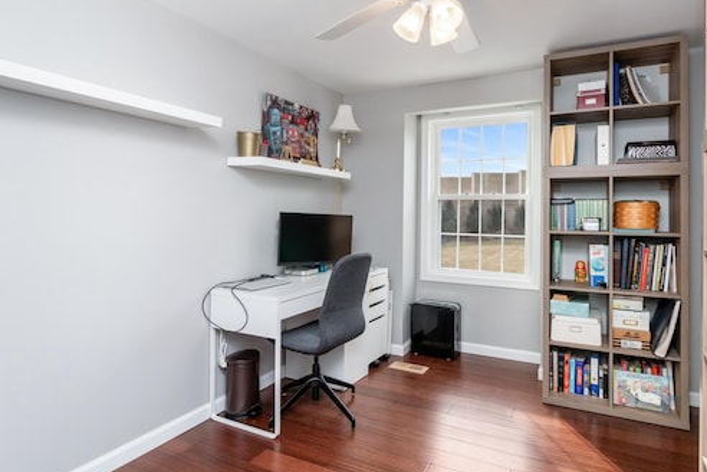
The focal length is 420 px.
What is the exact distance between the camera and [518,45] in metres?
2.62

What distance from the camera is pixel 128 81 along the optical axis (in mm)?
2113

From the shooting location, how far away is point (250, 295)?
244 centimetres

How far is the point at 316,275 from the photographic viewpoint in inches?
123

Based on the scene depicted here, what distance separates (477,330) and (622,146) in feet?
6.13

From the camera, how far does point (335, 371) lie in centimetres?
313

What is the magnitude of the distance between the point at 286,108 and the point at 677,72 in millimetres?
2637

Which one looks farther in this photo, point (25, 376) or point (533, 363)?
point (533, 363)

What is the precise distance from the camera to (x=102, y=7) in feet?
6.48

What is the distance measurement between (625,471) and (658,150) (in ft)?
6.06

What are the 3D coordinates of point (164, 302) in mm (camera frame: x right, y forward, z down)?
(-1041, 2366, 363)

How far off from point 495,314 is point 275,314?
6.85 ft

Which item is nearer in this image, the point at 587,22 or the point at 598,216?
the point at 587,22

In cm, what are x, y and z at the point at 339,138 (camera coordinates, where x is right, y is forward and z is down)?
(-11, 357, -85)

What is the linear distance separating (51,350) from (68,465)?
0.54 m

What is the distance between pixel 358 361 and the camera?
3.20 meters

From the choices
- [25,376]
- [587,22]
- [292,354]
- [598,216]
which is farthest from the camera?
[292,354]

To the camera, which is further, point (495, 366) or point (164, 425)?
point (495, 366)

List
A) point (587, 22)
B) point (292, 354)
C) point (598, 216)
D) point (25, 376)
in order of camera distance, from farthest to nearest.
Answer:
point (292, 354) → point (598, 216) → point (587, 22) → point (25, 376)

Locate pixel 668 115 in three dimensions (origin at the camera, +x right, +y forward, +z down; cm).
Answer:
(214, 269, -81)

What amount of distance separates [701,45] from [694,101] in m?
0.35

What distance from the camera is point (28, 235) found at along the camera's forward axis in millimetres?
1788

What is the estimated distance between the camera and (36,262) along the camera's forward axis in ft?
5.98
